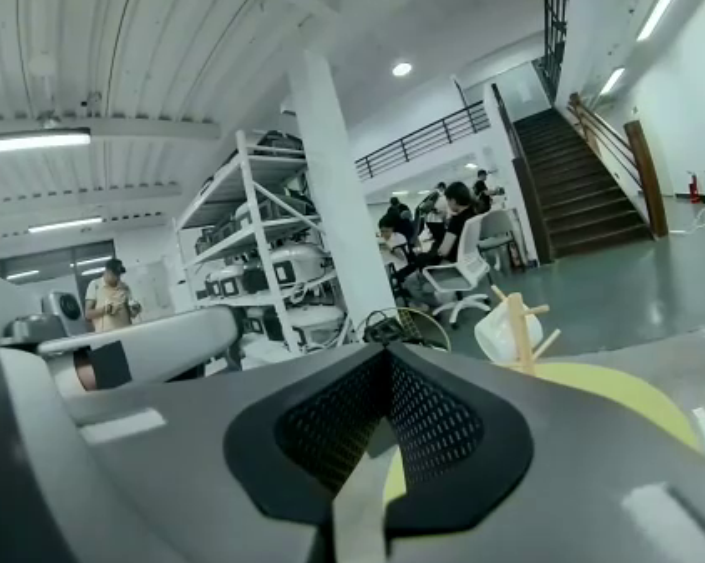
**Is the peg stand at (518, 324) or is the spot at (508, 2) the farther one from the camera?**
The spot at (508, 2) sits farther back.

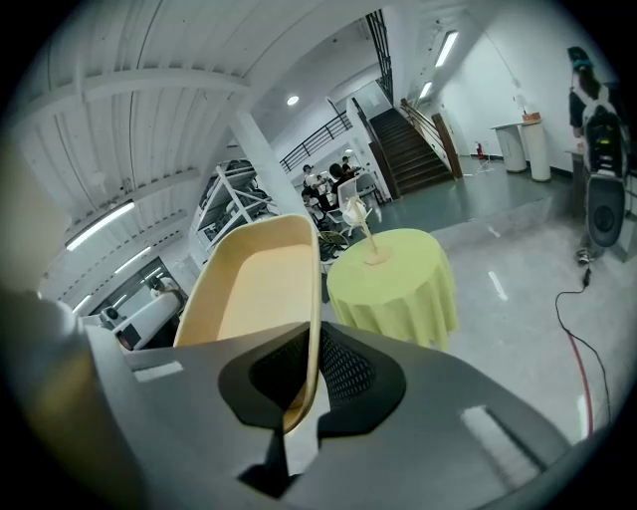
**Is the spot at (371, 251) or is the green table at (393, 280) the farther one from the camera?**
The spot at (371, 251) sits farther back.

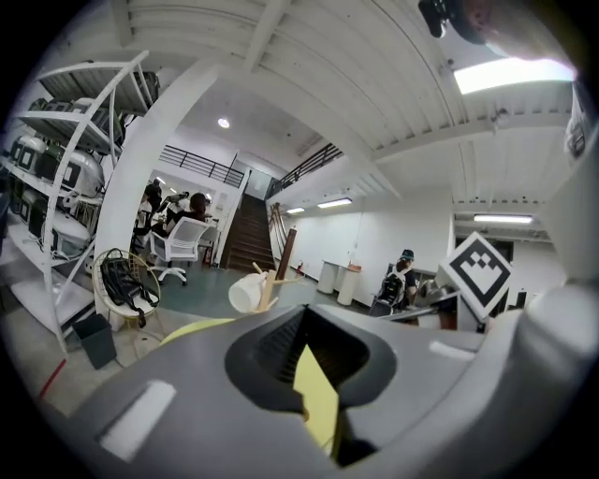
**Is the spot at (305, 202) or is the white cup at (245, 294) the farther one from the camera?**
The spot at (305, 202) sits farther back.

